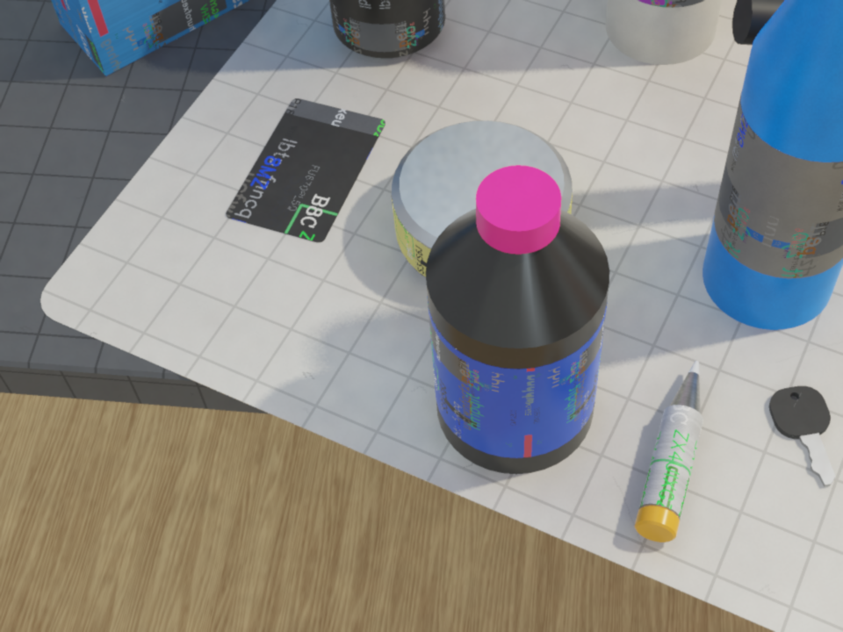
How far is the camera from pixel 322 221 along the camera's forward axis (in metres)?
0.620

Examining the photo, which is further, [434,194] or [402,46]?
[402,46]

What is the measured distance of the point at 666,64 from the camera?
66.9 centimetres

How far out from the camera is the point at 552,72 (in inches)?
26.40

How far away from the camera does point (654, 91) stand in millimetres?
659

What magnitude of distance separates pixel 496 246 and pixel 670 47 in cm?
26.9

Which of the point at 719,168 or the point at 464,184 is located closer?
the point at 464,184

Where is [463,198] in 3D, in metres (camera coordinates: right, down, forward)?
(0.019, -0.054, 0.579)

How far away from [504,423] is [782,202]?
14.2cm

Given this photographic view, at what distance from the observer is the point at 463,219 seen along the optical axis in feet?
1.562

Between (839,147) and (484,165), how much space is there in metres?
0.175

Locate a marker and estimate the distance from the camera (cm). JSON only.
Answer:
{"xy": [672, 463], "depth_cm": 51.6}

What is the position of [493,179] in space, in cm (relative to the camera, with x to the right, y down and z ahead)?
(2.5, -4.8, 44.4)

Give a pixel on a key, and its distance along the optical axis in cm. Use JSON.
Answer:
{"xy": [804, 424], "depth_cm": 53.9}

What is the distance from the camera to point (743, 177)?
50.9 centimetres

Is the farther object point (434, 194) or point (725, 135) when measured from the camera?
point (725, 135)

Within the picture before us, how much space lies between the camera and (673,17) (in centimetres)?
64.2

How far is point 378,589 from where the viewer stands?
3.842 ft

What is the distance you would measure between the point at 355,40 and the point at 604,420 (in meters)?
0.256
